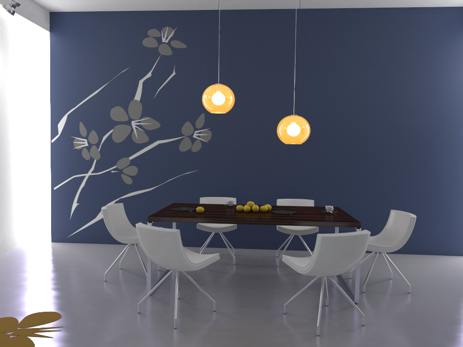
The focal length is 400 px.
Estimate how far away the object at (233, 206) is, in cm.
480.7
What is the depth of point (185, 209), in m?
4.407
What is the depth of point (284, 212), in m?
4.290
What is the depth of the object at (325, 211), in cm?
438.7
